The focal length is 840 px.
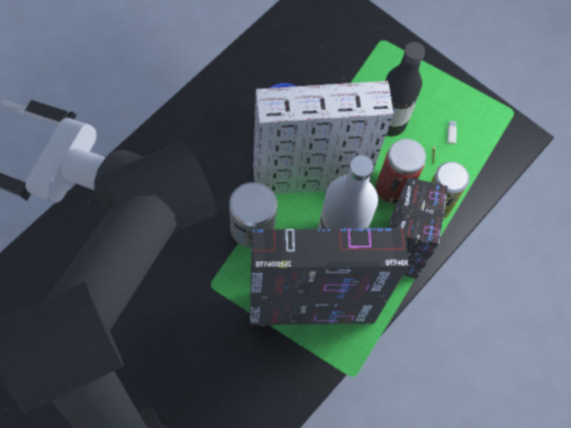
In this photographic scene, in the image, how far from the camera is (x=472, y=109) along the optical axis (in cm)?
151.0

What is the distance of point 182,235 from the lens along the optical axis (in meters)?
1.397

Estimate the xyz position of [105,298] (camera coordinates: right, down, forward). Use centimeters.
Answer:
(-18.1, 8.4, 83.9)

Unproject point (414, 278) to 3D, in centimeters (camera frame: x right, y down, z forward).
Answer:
(21.0, 10.5, 138.6)

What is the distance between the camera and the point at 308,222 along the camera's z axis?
4.642 feet

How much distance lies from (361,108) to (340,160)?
145 millimetres

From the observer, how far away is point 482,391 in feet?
6.868

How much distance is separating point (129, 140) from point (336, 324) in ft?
1.564

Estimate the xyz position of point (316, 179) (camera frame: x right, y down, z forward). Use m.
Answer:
(0.051, -0.057, 1.386)

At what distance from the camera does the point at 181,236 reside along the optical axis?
1397mm

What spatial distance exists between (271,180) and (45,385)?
655 millimetres

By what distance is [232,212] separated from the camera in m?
1.301

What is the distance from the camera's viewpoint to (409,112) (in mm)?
1415

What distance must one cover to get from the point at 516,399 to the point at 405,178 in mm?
992

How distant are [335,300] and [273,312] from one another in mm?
109

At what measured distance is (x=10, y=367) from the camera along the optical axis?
0.774 m

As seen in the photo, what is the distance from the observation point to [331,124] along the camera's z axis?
1.206 m
